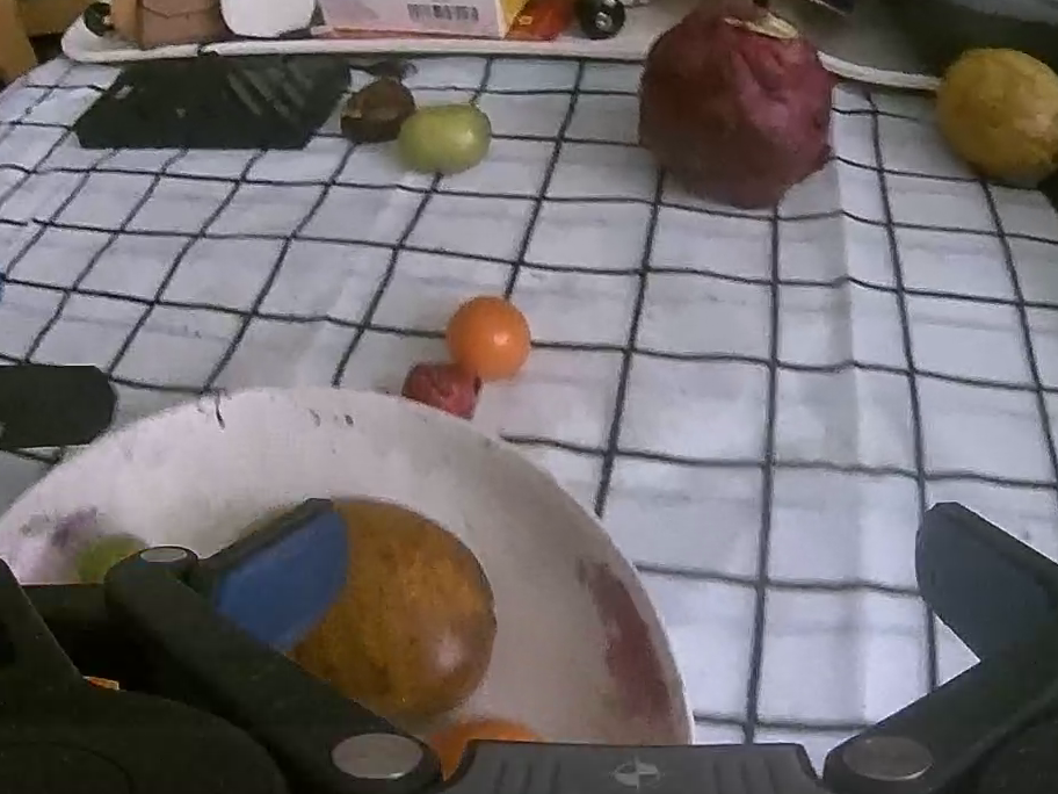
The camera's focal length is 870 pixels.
<question>After the wrist spins the camera half a turn around its viewing axis, where would the small orange fruit @ 487,336 be relative to the yellow fruit @ 1004,106: left or right?</question>
<answer>right</answer>
<question>Quick one: tapping the yellow fruit @ 1004,106 to move it farther from the small orange fruit @ 487,336. right or left side, as seen in the image?</question>
<answer>left</answer>
